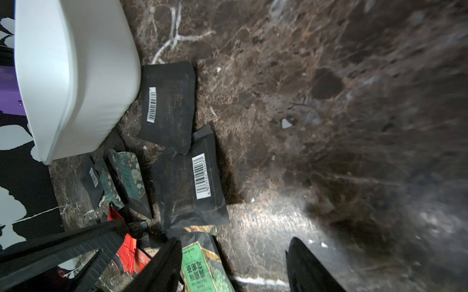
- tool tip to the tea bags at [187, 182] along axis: 2.5 inches
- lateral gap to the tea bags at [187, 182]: Left: 1.7 inches
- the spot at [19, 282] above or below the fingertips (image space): Below
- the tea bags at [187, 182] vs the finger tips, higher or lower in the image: Higher
